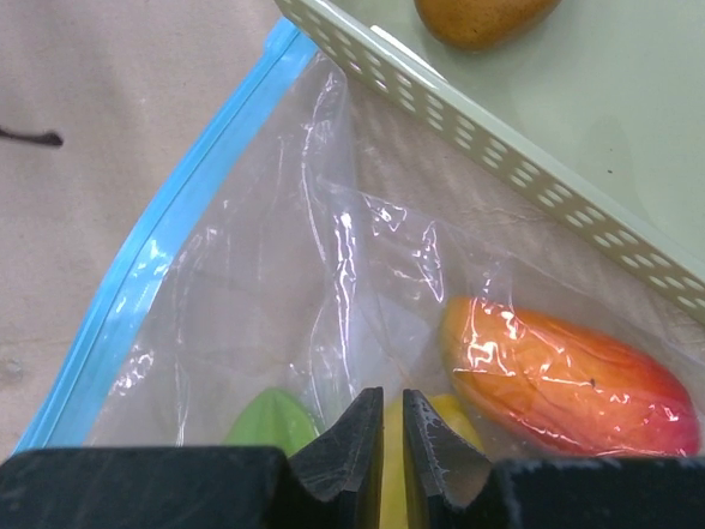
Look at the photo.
measured depth of the surface at (x=342, y=272):
25.2 cm.
depth at the surface at (x=307, y=434):
22.0 cm.
the surface at (x=31, y=61) depth (from camera):
28.0 cm.
